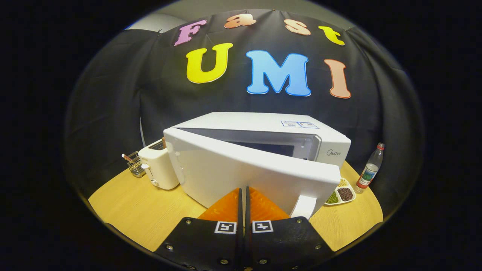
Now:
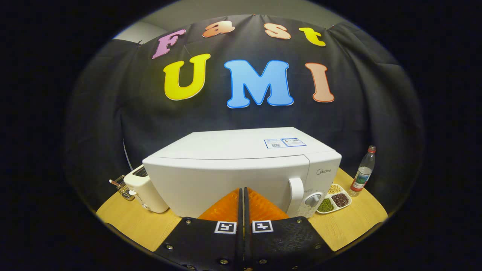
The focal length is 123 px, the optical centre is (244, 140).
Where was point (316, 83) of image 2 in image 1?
[333, 79]
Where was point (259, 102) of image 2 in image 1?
[277, 90]
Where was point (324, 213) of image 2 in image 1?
[328, 205]
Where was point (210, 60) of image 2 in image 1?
[232, 49]
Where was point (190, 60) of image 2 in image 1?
[213, 48]
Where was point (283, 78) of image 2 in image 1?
[302, 70]
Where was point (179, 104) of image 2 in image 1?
[200, 87]
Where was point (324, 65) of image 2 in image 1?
[342, 63]
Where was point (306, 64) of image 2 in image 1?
[325, 60]
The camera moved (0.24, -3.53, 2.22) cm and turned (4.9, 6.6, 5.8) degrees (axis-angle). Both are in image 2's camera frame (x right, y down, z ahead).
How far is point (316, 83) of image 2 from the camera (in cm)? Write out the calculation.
In image 1: (333, 79)
Lens distortion: too large to triangulate
Depth by eye ≈ 53.7 cm
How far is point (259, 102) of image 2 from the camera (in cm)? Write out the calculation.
In image 1: (277, 90)
Lens distortion: too large to triangulate
Depth by eye ≈ 59.4 cm
